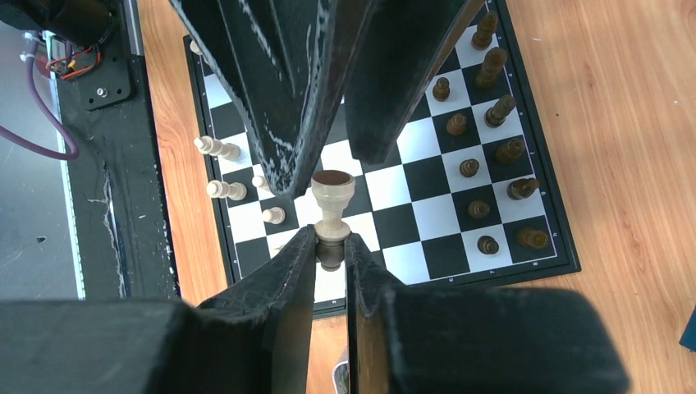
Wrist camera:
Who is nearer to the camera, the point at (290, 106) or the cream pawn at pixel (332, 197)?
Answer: the point at (290, 106)
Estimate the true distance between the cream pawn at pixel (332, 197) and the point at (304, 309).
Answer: roughly 4.1 cm
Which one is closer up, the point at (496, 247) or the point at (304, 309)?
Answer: the point at (304, 309)
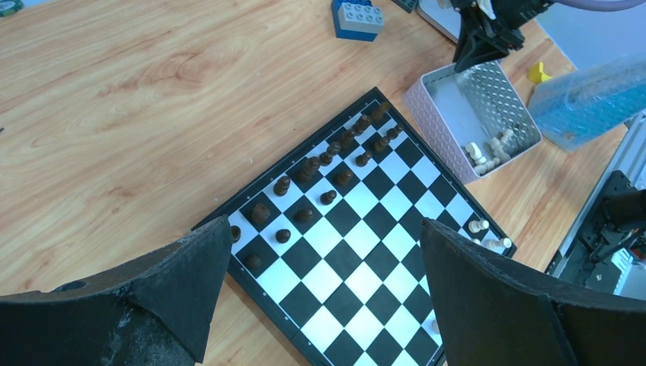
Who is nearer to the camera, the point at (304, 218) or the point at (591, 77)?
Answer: the point at (304, 218)
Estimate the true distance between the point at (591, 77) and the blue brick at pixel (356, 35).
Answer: roughly 38.5 cm
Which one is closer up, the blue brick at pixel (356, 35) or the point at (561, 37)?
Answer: the blue brick at pixel (356, 35)
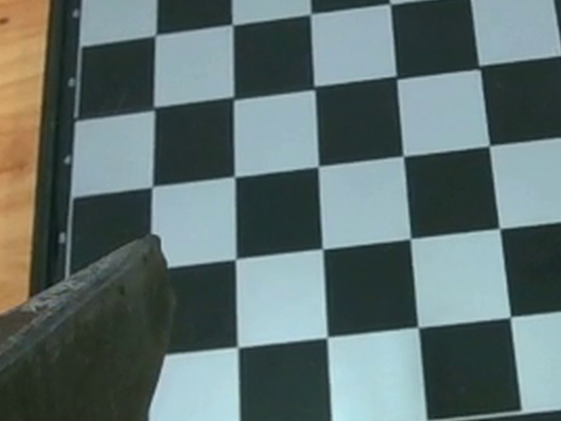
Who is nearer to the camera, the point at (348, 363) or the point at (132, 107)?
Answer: the point at (348, 363)
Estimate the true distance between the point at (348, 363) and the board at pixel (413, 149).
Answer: roughly 9.0 cm
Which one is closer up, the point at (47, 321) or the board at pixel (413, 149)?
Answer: the point at (47, 321)
